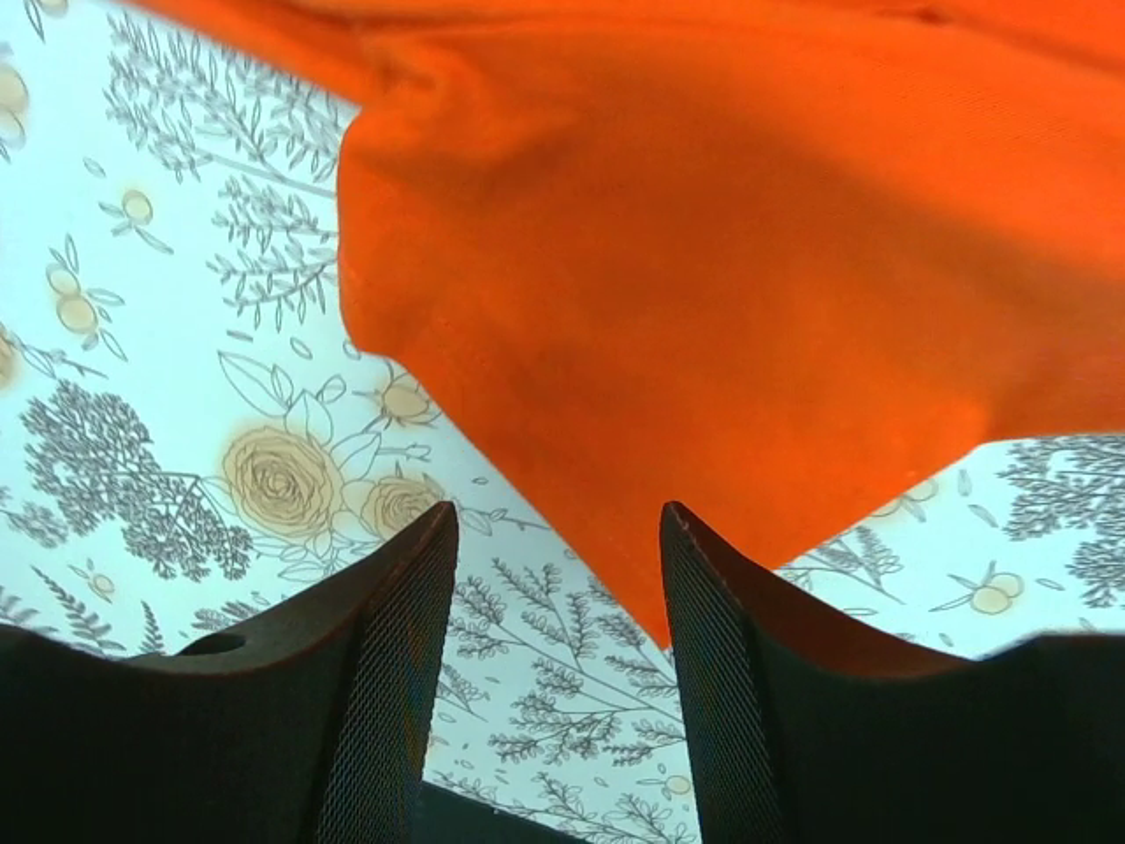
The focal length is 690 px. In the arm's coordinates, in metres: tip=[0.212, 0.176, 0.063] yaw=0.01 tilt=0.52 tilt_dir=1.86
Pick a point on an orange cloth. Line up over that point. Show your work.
Orange cloth: at (744, 259)
Spot straight below the gripper: (586, 434)
Offset right in the picture ≈ 0.039 m
Offset up in the picture ≈ 0.051 m
Picture right, in the arm's axes = (cos(yaw), sin(yaw)) = (cos(0.01), sin(0.01)) = (1.000, 0.010)
Picture up, in the arm's axes = (-sin(yaw), cos(yaw)) = (-0.010, 1.000)
Move = offset right × picture right + offset up × picture up = 0.039 × (1.000, 0.010) + 0.051 × (-0.010, 1.000) = (0.038, 0.051) m
Target = tip + move = (0.212, 0.176) + (0.038, 0.051) = (0.250, 0.227) m
Distance to move = √(0.038² + 0.051²) = 0.064 m
Lined up before the move (within 0.02 m)? 0.064 ≥ 0.02, so no
